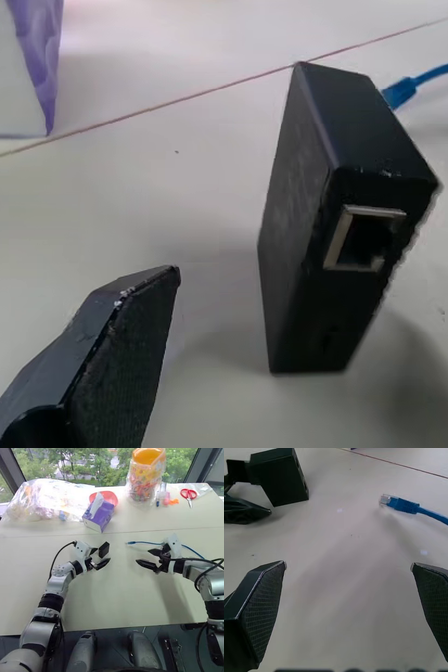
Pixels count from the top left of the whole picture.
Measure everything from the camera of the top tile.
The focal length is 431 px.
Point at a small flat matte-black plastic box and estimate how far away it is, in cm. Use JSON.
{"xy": [337, 218], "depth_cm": 7.6}
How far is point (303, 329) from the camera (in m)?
0.09
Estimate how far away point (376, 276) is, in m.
0.09
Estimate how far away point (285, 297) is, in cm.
9.2
